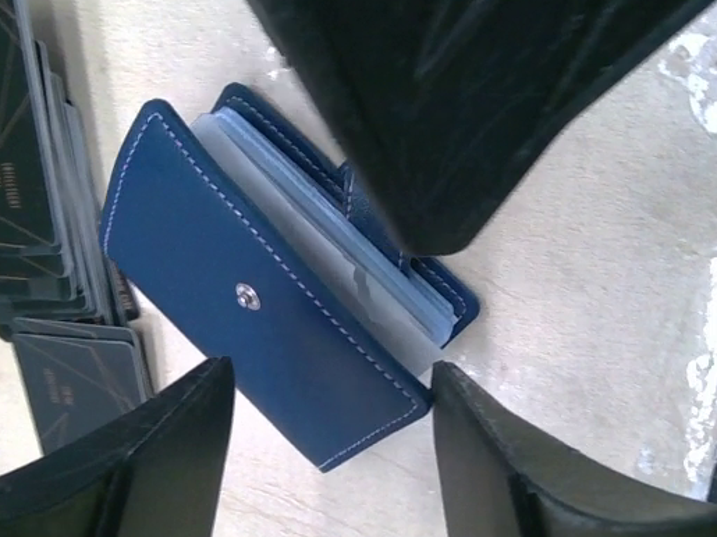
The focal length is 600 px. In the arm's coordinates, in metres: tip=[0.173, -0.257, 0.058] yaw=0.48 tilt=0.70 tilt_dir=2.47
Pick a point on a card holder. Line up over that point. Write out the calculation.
Card holder: pixel (270, 317)
Going straight down, the gripper lands at: (340, 360)
Offset right in the image ≈ -0.020 m
Offset up in the image ≈ 0.008 m
Image right, in the arm's axes = (cos(yaw), sin(yaw)) = (cos(0.48), sin(0.48)) = (0.887, 0.462)
Image up, in the arm's axes = (-sin(yaw), cos(yaw)) = (-0.462, 0.887)
Move = offset right × image right + offset up × image up = -0.020 × (0.887, 0.462) + 0.008 × (-0.462, 0.887) = (-0.021, -0.002) m
New position = tip + move = (0.173, -0.257) + (-0.021, -0.002) = (0.152, -0.259) m
Distance to move = √((-0.021)² + (-0.002)²) = 0.021 m
Lined up before moving (within 0.02 m)? 0.021 ≥ 0.02, so no
